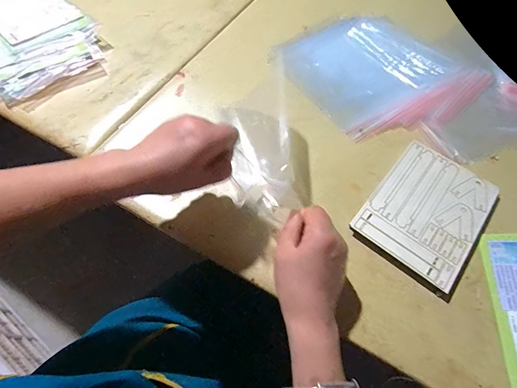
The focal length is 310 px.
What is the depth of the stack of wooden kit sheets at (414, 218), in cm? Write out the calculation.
Endpoints: (382, 178), (476, 243)
Real span ≈ 15.1 cm
Span in the image = sqrt((476 - 382)^2 + (243 - 178)^2) = 114 px
Depth = focal length * real span / span in the image = 310 * 15.1 / 114 = 41.1 cm
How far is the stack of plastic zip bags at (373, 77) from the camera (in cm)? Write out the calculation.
Endpoints: (314, 104), (485, 70)
Real span ≈ 30.2 cm
Span in the image = sqrt((485 - 314)^2 + (104 - 70)^2) = 174 px
Depth = focal length * real span / span in the image = 310 * 30.2 / 174 = 53.8 cm
